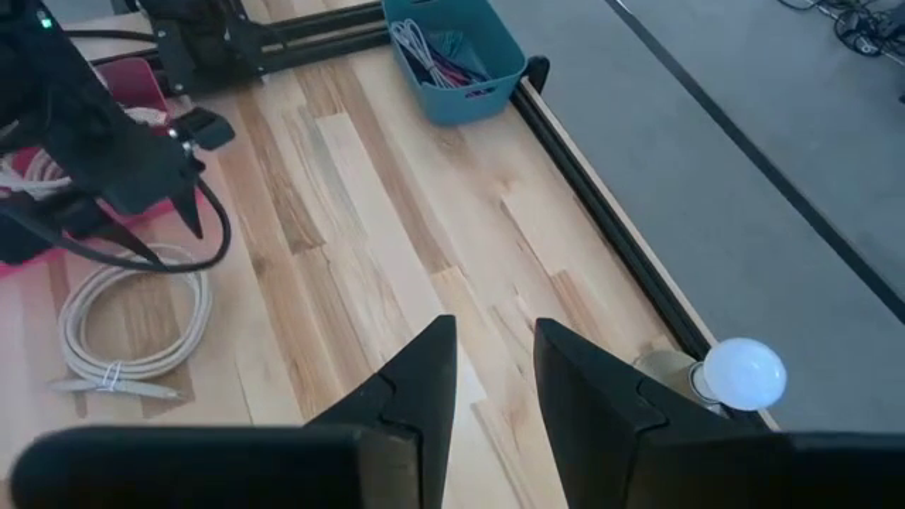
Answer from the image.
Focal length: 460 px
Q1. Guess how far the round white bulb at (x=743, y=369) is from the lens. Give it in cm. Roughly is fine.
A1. 37cm

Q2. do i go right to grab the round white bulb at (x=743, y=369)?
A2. Yep

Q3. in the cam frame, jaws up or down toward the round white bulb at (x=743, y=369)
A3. Down

